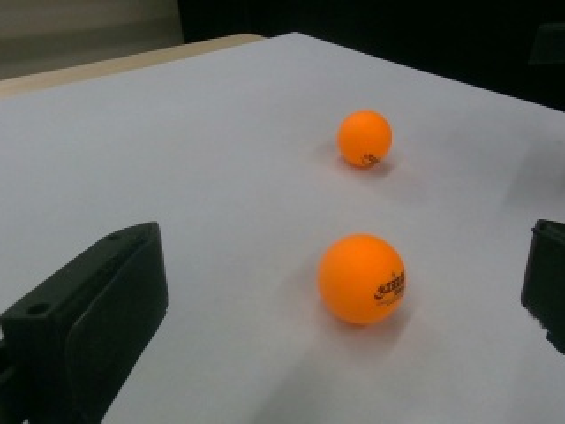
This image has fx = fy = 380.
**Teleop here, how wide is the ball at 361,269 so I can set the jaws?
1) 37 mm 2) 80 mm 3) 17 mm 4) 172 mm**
1

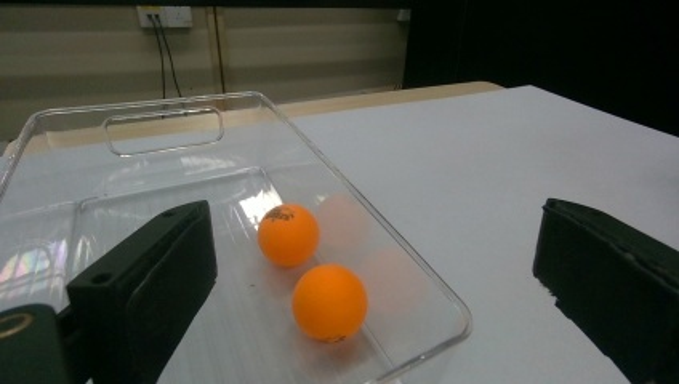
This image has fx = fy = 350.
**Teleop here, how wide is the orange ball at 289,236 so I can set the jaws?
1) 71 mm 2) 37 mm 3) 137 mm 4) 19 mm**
2

